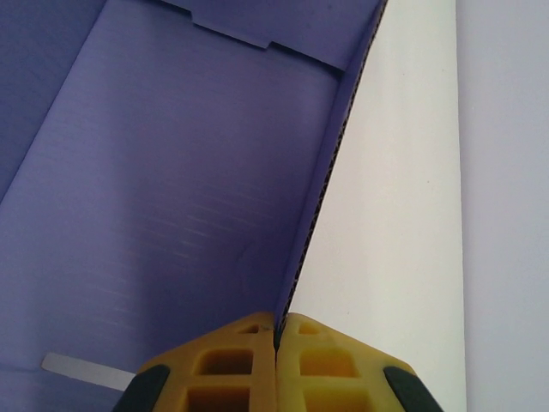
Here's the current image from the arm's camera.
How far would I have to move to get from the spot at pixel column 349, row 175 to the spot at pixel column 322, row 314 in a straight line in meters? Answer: 0.105
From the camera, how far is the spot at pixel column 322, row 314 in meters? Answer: 0.239
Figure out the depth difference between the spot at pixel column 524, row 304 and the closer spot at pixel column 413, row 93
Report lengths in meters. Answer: 0.096
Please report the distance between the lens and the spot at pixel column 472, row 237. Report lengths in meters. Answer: 0.453
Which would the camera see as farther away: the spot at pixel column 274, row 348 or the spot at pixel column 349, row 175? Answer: spot at pixel column 349, row 175
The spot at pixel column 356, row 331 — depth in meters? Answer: 0.272
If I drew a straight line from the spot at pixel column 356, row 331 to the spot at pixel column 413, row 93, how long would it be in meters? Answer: 0.233
